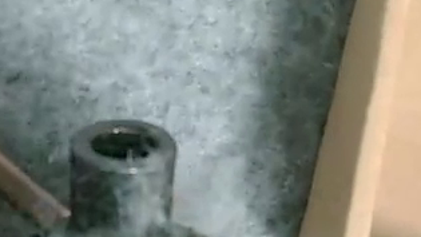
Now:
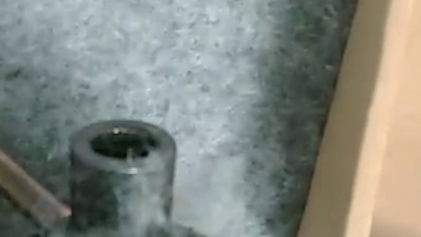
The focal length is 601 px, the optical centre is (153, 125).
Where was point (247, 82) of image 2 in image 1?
[247, 82]
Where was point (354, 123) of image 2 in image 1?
[353, 121]
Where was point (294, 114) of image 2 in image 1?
[294, 113]
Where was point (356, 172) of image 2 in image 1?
[355, 169]
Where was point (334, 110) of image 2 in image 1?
[334, 108]
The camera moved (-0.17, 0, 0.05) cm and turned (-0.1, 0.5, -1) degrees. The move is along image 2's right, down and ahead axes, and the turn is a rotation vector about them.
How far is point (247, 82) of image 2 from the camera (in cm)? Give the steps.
In image 1: (247, 82)
Lens distortion: small
Without the rotation = (247, 82) rotated by (0.1, -0.5, 1) degrees = (242, 83)
Shift in x = 242 - 247 = -5 px, too small to triangulate
Depth ≈ 18.1 cm
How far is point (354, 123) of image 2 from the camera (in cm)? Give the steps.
In image 1: (353, 121)
Lens distortion: small
Without the rotation = (353, 121) rotated by (0.1, -0.5, 1) degrees = (347, 123)
Shift in x = 347 - 354 = -7 px, too small to triangulate
Depth ≈ 14.6 cm
